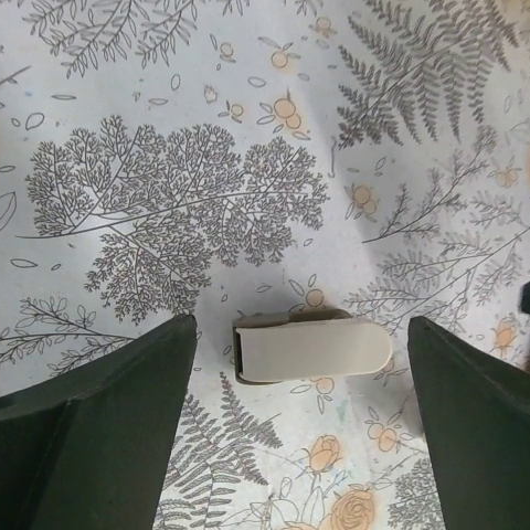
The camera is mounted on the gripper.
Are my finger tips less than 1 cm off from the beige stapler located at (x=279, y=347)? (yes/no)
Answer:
no
